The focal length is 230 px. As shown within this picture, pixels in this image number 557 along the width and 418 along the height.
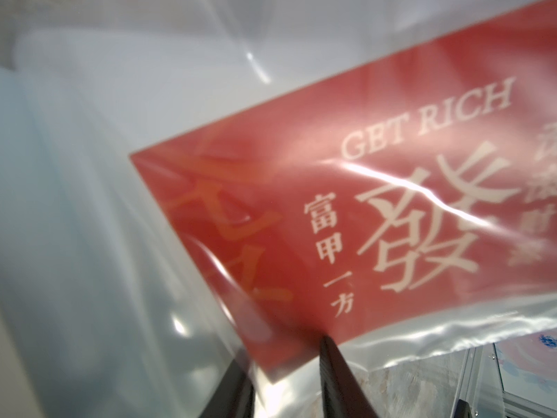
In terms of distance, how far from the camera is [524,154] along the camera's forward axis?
0.215ft

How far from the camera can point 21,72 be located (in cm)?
6.5

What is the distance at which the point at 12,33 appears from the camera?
0.066m

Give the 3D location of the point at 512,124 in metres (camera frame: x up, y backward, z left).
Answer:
(0.022, -0.064, -0.067)

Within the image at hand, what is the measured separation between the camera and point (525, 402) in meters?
0.468

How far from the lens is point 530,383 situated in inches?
17.68

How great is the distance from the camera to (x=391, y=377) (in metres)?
0.198

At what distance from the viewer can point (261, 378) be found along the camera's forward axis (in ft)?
0.347

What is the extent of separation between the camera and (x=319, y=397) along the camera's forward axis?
13.1cm

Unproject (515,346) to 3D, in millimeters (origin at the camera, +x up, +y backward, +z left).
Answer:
(-256, -437, -472)

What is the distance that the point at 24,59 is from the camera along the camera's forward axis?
0.066 m
